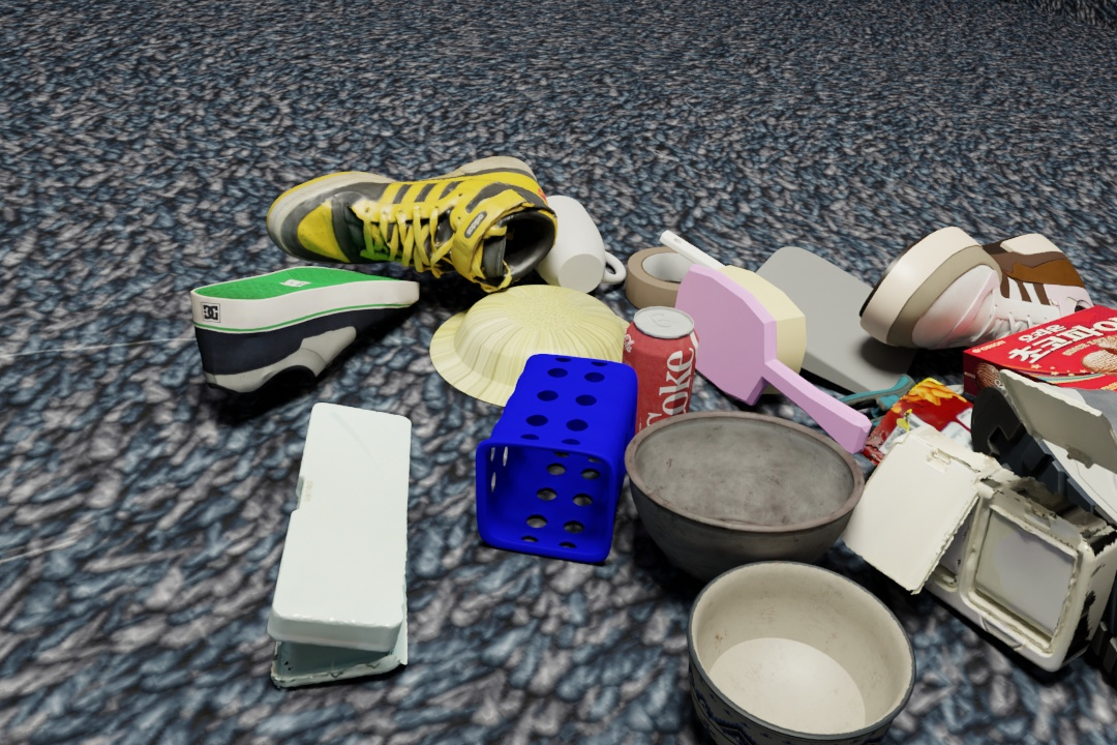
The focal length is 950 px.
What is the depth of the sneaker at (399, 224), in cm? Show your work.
Edges: (272, 240), (555, 213)
Real span across the view ≈ 24.1 cm
Span in the image = √((555 − 272)² + (240 − 213)²) = 284 px
Distance = focal length × real span / span in the image = 950 × 24.1 / 284 = 80.6 cm
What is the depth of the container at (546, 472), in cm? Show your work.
Edges: (556, 355), (556, 558)
Real span across the view ≈ 13.3 cm
Span in the image = 558 − 355 = 203 px
Distance = focal length × real span / span in the image = 950 × 13.3 / 203 = 62.2 cm
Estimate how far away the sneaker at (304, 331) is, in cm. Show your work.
Edges: (197, 345), (418, 299)
Real span across the view ≈ 17.6 cm
Span in the image = √((418 − 197)² + (345 − 299)²) = 226 px
Distance = focal length × real span / span in the image = 950 × 17.6 / 226 = 74.0 cm
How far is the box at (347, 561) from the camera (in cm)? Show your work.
Edges: (342, 405), (336, 680)
Real span across the view ≈ 16.3 cm
Span in the image = √((342 − 336)² + (680 − 405)²) = 275 px
Distance = focal length × real span / span in the image = 950 × 16.3 / 275 = 56.3 cm
